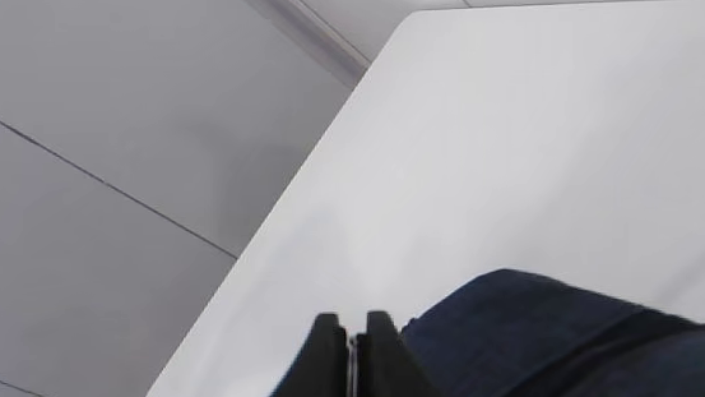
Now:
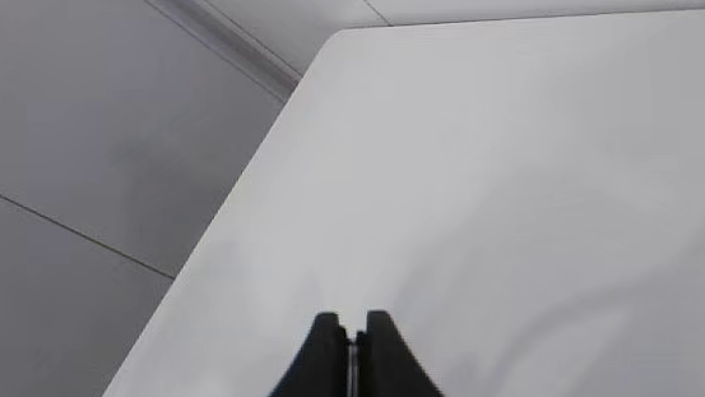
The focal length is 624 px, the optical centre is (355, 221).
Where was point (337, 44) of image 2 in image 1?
[412, 26]
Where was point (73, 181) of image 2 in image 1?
[146, 156]
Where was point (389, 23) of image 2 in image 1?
[469, 5]
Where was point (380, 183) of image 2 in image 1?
[459, 160]
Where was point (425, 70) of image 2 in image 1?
[507, 51]
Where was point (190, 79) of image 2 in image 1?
[260, 61]
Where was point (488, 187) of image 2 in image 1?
[576, 164]
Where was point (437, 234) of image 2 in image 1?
[521, 209]
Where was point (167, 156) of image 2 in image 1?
[235, 135]
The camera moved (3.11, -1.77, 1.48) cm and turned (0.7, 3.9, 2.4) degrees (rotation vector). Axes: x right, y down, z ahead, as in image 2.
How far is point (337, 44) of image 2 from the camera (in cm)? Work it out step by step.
Match in image 1: (412, 26)
Lens distortion: small
Without the rotation = (412, 26) rotated by (-0.7, -3.9, -2.4) degrees = (361, 34)
Disparity in x = 361 - 337 = 24 px
Pixels from centre = 361 - 355 = 6 px
Depth = (focal length · move right - pixels from centre · move ahead) / disparity = (624 · 3.11 - 6 · 1.48) / 24 = (1940.64 - 8.88) / 24 = 1931.76 / 24 = 80.5 cm
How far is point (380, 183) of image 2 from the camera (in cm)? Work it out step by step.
Match in image 1: (459, 160)
Lens distortion: small
Without the rotation = (459, 160) rotated by (-0.7, -3.9, -2.4) degrees = (413, 165)
Disparity in x = 413 - 380 = 33 px
Pixels from centre = 413 - 355 = 58 px
Depth = (focal length · move right - pixels from centre · move ahead) / disparity = (624 · 3.11 - 58 · 1.48) / 33 = (1940.64 - 85.84) / 33 = 1854.8 / 33 = 56.2 cm
